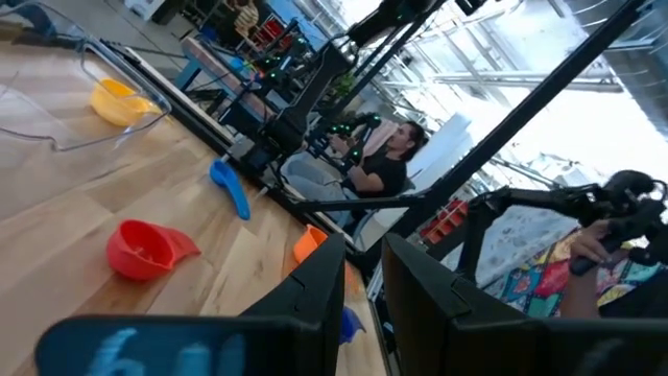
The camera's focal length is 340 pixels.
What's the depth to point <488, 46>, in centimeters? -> That's 419.6 centimeters.
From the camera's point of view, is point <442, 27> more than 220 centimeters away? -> yes
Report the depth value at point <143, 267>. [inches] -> Approximately 11.9 inches.
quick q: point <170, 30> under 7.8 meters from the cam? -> yes
